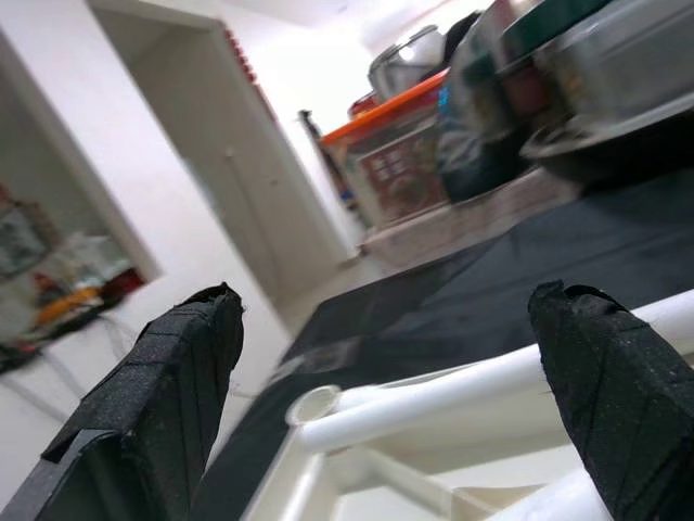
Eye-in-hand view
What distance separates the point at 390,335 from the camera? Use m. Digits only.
0.54
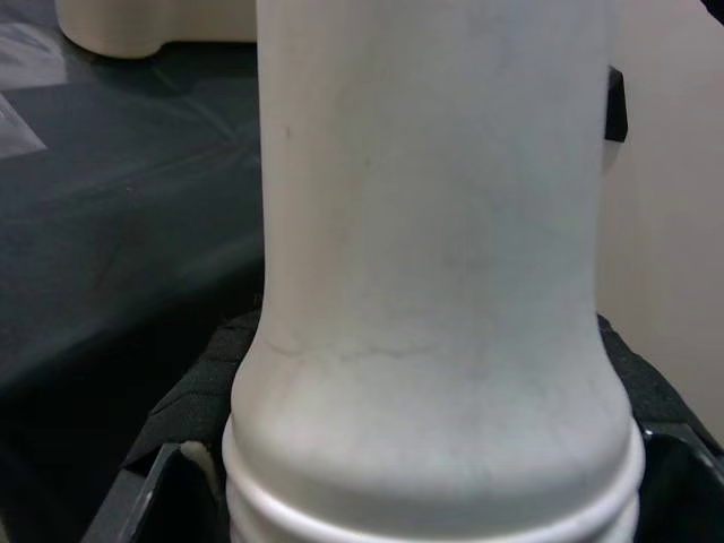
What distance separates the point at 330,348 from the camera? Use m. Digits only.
0.06
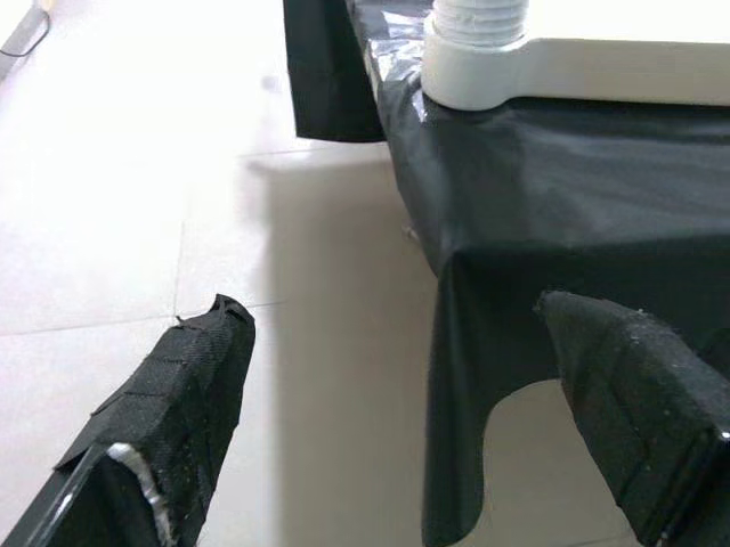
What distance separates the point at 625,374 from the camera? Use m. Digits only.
0.07
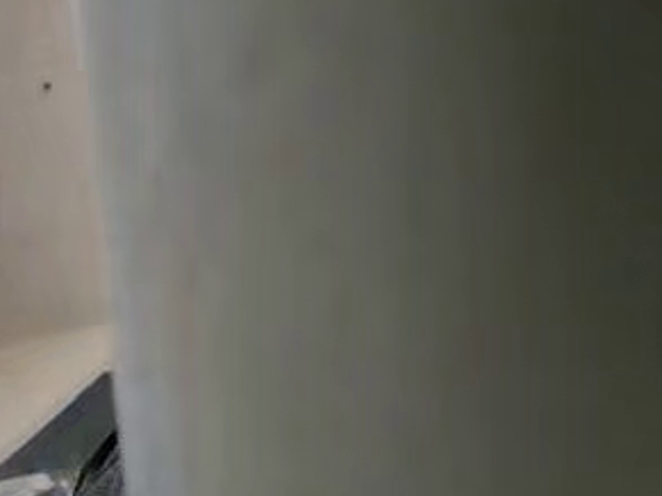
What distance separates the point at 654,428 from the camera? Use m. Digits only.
0.04
